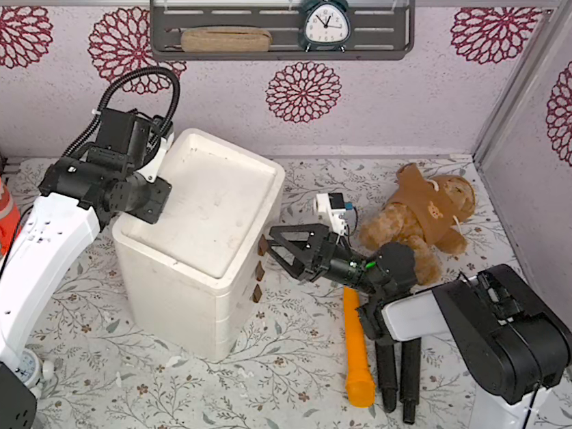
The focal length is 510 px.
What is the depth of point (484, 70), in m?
1.106
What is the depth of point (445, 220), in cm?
104.9
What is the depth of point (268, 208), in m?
0.825
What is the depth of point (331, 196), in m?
0.846
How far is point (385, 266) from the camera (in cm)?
73.0
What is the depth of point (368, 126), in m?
1.222
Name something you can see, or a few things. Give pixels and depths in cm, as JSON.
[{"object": "white plastic drawer cabinet", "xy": [191, 276], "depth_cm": 73.4}]
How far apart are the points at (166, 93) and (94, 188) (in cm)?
64.3
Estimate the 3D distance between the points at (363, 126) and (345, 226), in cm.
46.6
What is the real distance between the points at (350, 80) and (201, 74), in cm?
33.2
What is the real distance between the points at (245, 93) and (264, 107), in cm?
6.0
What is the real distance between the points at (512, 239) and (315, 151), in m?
0.489
